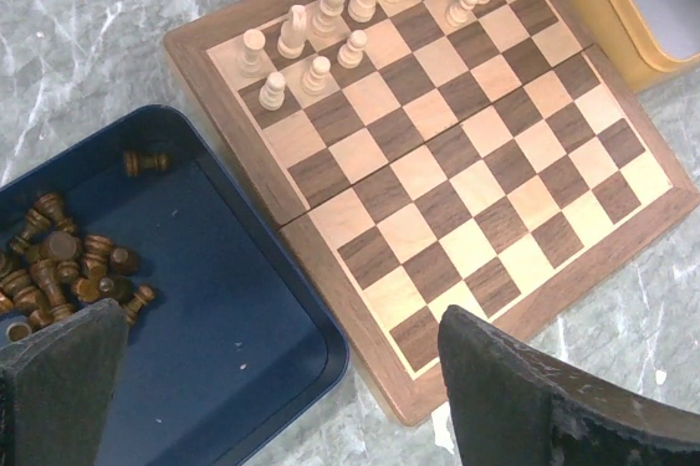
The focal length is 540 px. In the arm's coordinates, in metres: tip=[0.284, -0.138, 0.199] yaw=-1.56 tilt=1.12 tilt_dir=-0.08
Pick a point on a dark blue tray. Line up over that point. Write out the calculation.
Dark blue tray: pixel (235, 358)
Spot straight below the gripper: (230, 342)
Gap right in the image ~ 0.004 m
Gap up in the image ~ -0.010 m
Image right, in the arm's axes = (cos(yaw), sin(yaw)) = (cos(-1.56), sin(-1.56)) = (0.011, -1.000)
Image up, in the arm's axes = (-sin(yaw), cos(yaw)) = (1.000, 0.011)
Move = gap right * image right + gap up * image up = 0.004 * (0.011, -1.000) + (-0.010) * (1.000, 0.011) = (-0.010, -0.004) m
Target = tip + move = (0.284, -0.138) + (-0.010, -0.004) = (0.274, -0.142) m
Length of the move = sqrt((-0.010)**2 + (-0.004)**2) = 0.011 m
Lined up before the move (within 0.02 m)? 0.011 < 0.02, so yes
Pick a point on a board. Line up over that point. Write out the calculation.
Board: pixel (469, 178)
Spot straight below the gripper: (230, 342)
Gap right in the image ~ 0.153 m
Gap up in the image ~ 0.111 m
Image right, in the arm's axes = (cos(yaw), sin(yaw)) = (cos(-1.56), sin(-1.56)) = (0.011, -1.000)
Image up, in the arm's axes = (-sin(yaw), cos(yaw)) = (1.000, 0.011)
Move = gap right * image right + gap up * image up = 0.153 * (0.011, -1.000) + 0.111 * (1.000, 0.011) = (0.113, -0.152) m
Target = tip + move = (0.284, -0.138) + (0.113, -0.152) = (0.397, -0.290) m
Length of the move = sqrt(0.113**2 + (-0.152)**2) = 0.189 m
Lined up before the move (within 0.02 m)? 0.189 >= 0.02, so no
